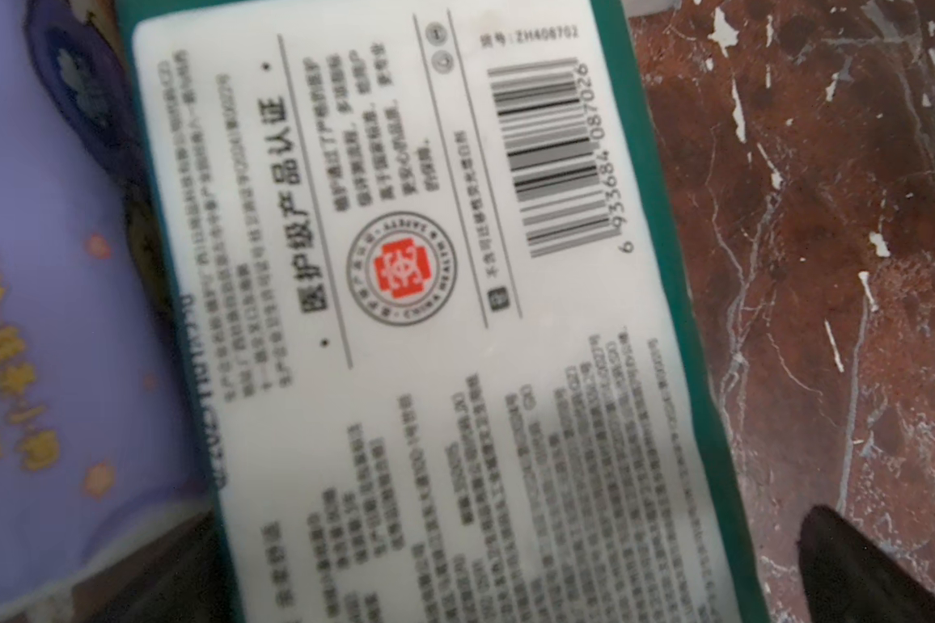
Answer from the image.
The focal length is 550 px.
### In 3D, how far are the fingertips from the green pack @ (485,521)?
13 mm

